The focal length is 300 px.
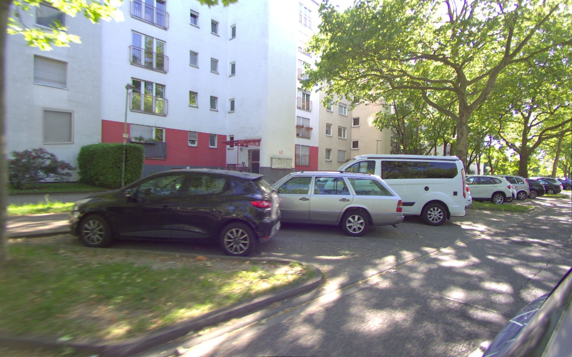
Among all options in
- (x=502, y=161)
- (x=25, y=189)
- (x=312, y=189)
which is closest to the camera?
(x=312, y=189)

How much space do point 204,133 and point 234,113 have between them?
9.01ft

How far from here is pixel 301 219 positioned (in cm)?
716

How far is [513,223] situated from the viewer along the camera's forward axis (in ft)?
31.6

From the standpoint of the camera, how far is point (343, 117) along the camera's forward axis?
35.6 metres

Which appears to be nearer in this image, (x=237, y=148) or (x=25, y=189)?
(x=25, y=189)

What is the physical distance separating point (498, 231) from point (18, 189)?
56.6ft

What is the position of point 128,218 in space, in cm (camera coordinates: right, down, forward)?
(-265, 72, 509)

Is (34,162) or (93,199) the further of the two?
(34,162)

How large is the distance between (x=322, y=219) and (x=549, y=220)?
30.3 feet

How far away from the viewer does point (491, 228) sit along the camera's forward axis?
8.67 m

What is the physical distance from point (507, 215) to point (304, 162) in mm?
20279

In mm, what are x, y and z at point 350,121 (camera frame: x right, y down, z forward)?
(8484, -6404, 36858)

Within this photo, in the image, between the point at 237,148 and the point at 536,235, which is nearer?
the point at 536,235

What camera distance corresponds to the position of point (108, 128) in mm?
17173

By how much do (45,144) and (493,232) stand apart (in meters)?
19.3

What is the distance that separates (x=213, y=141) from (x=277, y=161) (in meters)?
5.31

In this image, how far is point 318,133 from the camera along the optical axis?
3202cm

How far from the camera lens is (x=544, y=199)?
19.7 metres

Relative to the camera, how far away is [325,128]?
33.0 meters

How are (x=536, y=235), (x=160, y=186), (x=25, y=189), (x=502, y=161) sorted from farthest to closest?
(x=502, y=161)
(x=25, y=189)
(x=536, y=235)
(x=160, y=186)

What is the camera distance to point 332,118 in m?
34.0

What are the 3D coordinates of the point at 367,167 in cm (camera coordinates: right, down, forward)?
(266, -22, 919)
